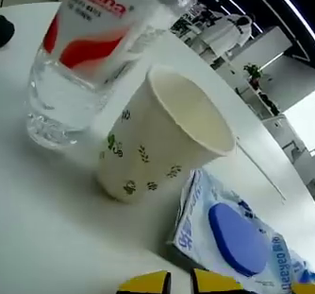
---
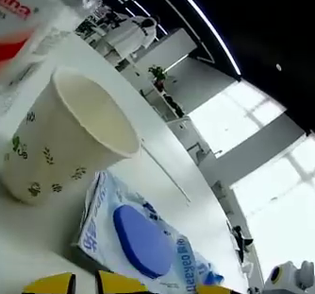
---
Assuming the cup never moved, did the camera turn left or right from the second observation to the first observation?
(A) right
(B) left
B
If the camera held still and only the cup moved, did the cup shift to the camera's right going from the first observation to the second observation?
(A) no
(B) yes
A
